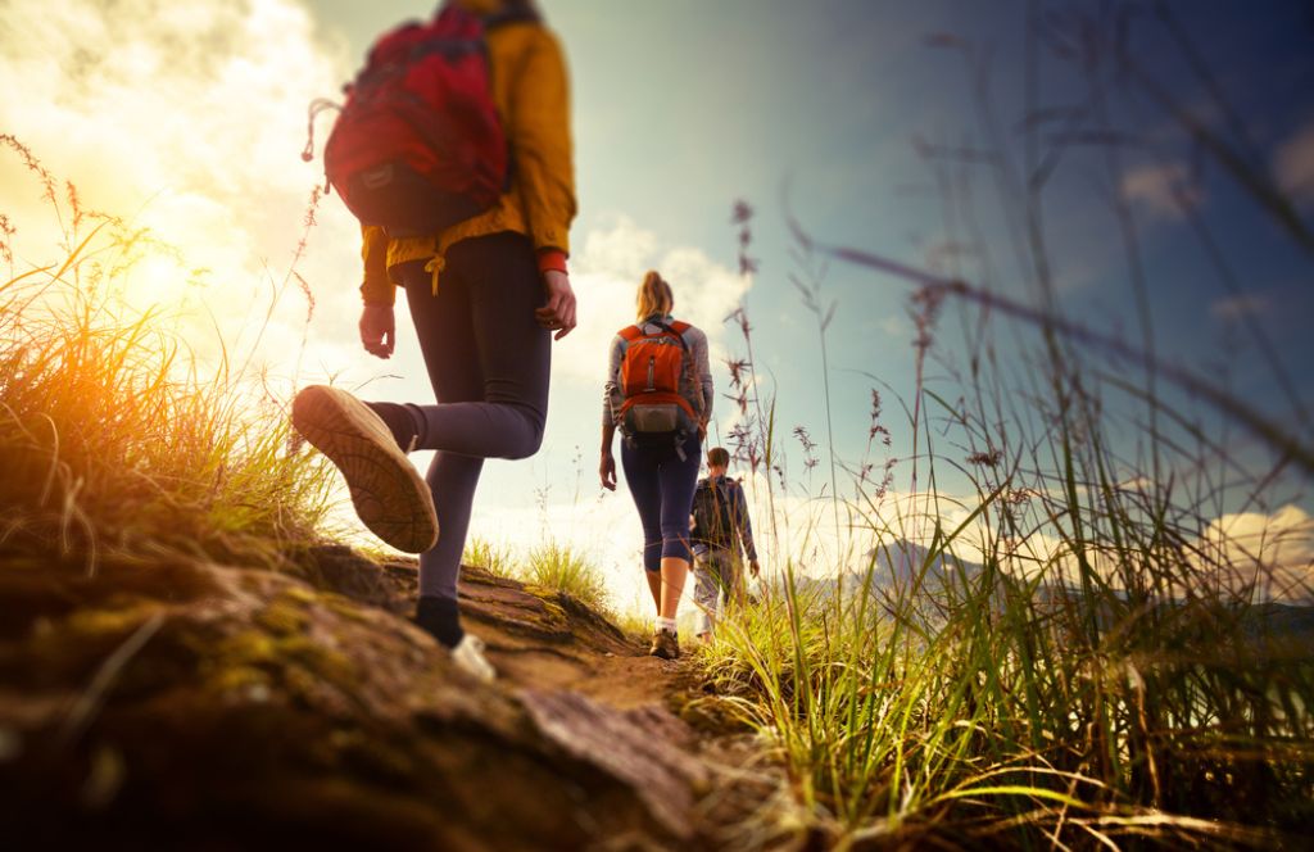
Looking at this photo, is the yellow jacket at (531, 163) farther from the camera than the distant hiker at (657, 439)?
no
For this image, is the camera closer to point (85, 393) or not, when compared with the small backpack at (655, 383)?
yes
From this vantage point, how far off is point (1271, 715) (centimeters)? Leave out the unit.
116.2
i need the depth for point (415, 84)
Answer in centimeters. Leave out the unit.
123.1
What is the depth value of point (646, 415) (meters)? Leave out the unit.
2.475
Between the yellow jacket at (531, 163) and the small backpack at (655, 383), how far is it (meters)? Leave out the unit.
1.249
